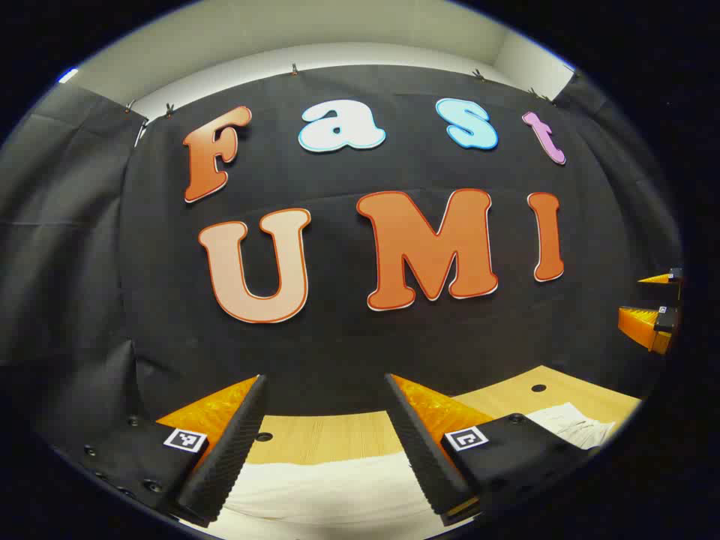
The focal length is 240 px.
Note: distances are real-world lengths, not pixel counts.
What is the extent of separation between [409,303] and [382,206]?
0.283m

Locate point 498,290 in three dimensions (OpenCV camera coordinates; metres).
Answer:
(0.400, 0.063, 0.606)

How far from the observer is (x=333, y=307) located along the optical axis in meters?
0.605

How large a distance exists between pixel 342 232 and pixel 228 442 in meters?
0.559

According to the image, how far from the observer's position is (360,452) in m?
0.437

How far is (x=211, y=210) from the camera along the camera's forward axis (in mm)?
575

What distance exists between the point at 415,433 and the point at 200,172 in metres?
0.831

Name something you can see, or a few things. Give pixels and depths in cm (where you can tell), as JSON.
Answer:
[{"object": "trousers", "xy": [572, 424]}, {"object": "wooden table", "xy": [324, 435], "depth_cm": 52.3}]

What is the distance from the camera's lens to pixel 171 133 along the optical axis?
559 mm

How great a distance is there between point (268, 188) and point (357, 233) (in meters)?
0.277

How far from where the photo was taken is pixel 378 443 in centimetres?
47.4

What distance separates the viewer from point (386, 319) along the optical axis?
24.21 inches

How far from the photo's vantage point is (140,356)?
0.461 meters

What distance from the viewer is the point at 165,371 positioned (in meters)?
0.499

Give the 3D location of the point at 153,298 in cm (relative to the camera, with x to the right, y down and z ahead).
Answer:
(-61.9, 9.8, 52.3)
